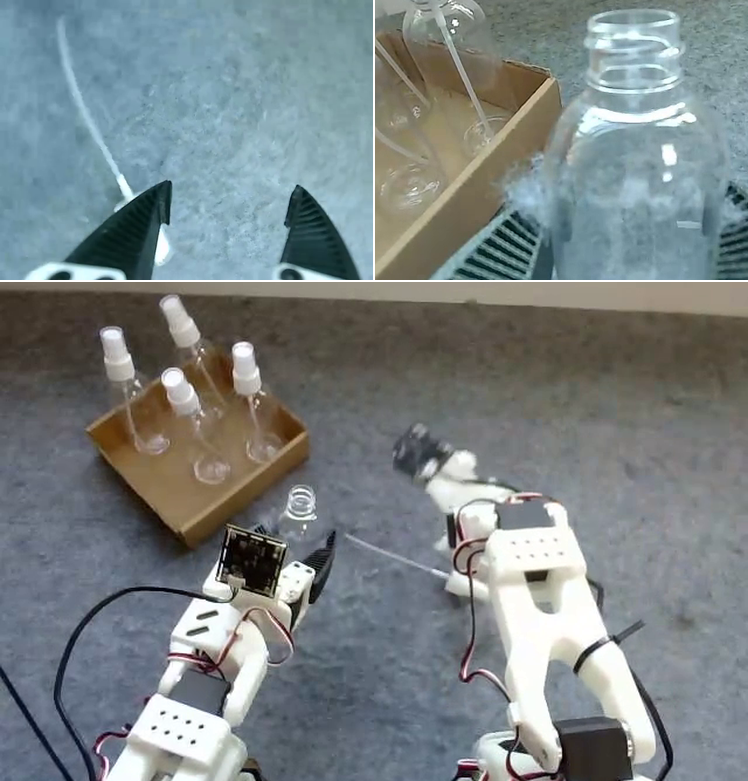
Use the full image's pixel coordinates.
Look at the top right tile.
> Tell me the distance from the viewpoint to the spot at (576,71). Answer in centimetres.
30 centimetres or so.
> For this image, is the spot at (730,33) less than 12 centimetres away from the camera?
No
> Depth of the spot at (737,181) from the viewer in centimetres?
About 21 centimetres from the camera.
